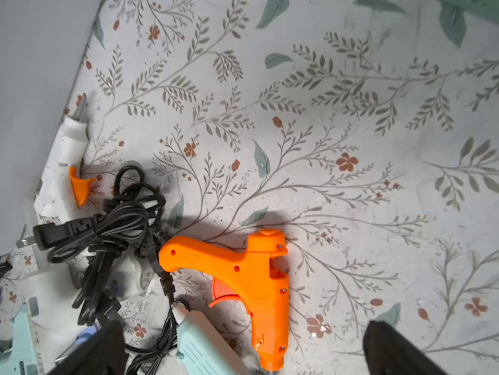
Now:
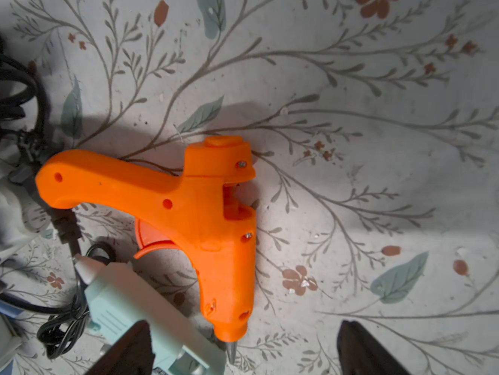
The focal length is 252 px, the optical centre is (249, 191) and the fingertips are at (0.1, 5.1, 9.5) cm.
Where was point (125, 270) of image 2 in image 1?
[202, 315]
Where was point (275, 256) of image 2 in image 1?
[301, 307]
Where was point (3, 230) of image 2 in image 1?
[126, 287]
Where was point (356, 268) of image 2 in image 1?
[356, 315]
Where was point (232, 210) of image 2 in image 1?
[274, 273]
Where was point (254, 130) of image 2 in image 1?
[285, 225]
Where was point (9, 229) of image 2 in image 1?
[130, 286]
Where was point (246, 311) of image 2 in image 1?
[283, 347]
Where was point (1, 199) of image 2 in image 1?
[131, 266]
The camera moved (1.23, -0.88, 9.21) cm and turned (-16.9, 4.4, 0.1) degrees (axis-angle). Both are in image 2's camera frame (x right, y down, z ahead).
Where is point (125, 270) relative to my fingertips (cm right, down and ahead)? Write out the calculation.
Match in image 1: (202, 315)
Lens distortion: small
With the camera's turn undone = (202, 315) rotated by (16.9, -4.4, -0.1) degrees = (187, 234)
Shift in x = 187 - 125 = 62 px
Pixels from centre = 187 - 249 = -62 px
Depth = (focal length · move right - pixels from centre · move ahead) / shift = (252 · 1.23 - (-62) · 9.21) / 62 = (309.96 - (-571.02)) / 62 = 880.98 / 62 = 14.2 cm
Right of the camera ≈ -7.0 cm
Down from the camera ≈ 4.2 cm
From the fingertips = (right, down, depth) - fingertips = (-7.0, 4.2, 14.2) - (0.1, 5.1, 9.5) = (-7.1, -0.9, 4.7) cm
Between the fingers? no
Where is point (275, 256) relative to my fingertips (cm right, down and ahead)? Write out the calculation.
Match in image 1: (301, 307)
Lens distortion: small, but non-square pixels can throw off triangulation
Depth by eye ≈ 14.3 cm
Right of the camera ≈ 1.5 cm
Down from the camera ≈ 3.5 cm
From the fingertips = (right, down, depth) - fingertips = (1.5, 3.5, 14.3) - (0.1, 5.1, 9.5) = (1.4, -1.6, 4.8) cm
Between the fingers? no
